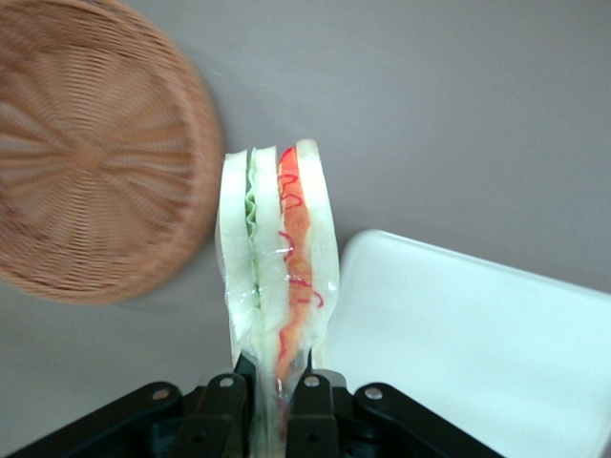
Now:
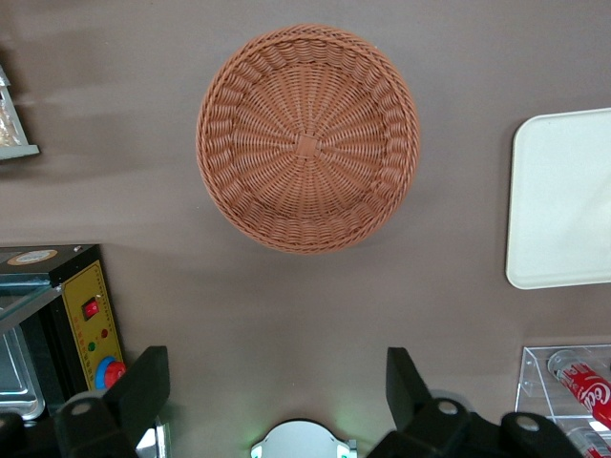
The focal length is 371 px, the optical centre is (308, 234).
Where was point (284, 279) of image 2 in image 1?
[19, 314]
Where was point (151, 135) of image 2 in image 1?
out of view
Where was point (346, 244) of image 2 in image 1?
[85, 300]
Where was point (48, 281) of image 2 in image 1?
out of view
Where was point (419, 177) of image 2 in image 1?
hidden
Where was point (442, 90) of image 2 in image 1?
hidden
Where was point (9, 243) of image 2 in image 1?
out of view
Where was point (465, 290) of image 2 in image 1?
hidden
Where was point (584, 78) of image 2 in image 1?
[445, 209]
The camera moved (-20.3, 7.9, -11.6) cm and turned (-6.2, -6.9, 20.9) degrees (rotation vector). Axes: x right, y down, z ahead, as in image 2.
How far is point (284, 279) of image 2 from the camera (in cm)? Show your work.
Same point in image 1: (19, 314)
Lens distortion: small
Without the rotation = (19, 314) rotated by (6.2, 6.9, -20.9) degrees = (126, 349)
Disparity in x = 126 - 284 = -158 px
Pixels from centre = 126 - 308 = -182 px
Depth = (focal length × move right - pixels from centre × move ahead) / disparity = (371 × (-20.3) - (-182) × (-11.6)) / (-158) = (-7531.3 - 2111.2) / (-158) = -9642.5 / (-158) = 61.0 cm
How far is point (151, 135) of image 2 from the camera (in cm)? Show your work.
Same point in image 1: out of view, so can't triangulate
Depth ≈ 54.1 cm
